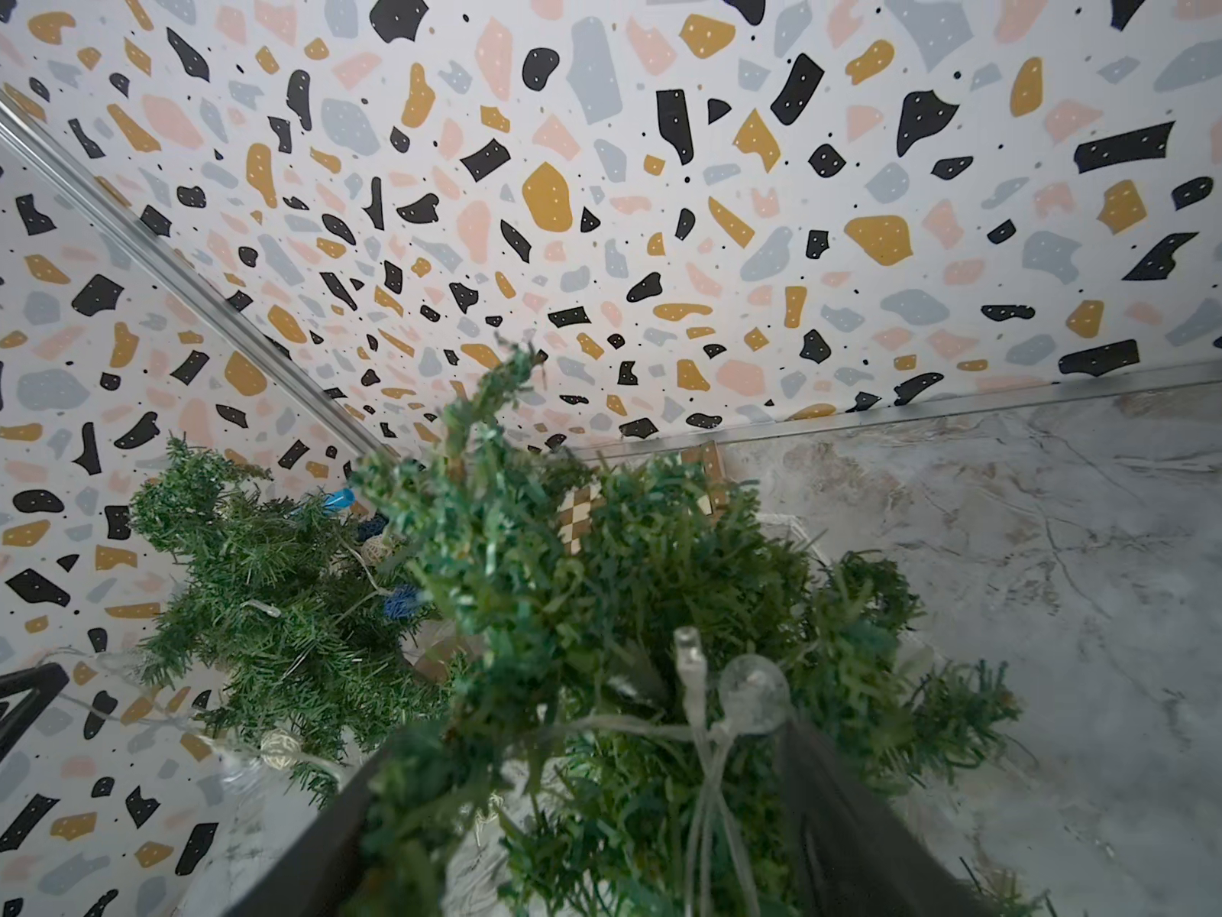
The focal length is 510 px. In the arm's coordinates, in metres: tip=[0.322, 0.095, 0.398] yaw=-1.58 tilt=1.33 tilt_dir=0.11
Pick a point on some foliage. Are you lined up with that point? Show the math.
Foliage: pixel (321, 676)
Where the gripper would land if it went straight down: (681, 811)
Offset right in the picture ≈ -0.349 m
Offset up in the picture ≈ 0.163 m
Picture right, in the arm's axes = (cos(yaw), sin(yaw)) = (cos(-1.58), sin(-1.58)) = (-0.009, -1.000)
Picture up, in the arm's axes = (-sin(yaw), cos(yaw)) = (1.000, -0.009)
Move = offset right * picture right + offset up * picture up = -0.349 * (-0.009, -1.000) + 0.163 * (1.000, -0.009) = (0.166, 0.348) m
Goal = tip + move = (0.322, 0.095) + (0.166, 0.348) = (0.488, 0.443) m
Length of the move = sqrt(0.166^2 + 0.348^2) = 0.386 m
Lined up (within 0.02 m)? 0.386 >= 0.02, so no
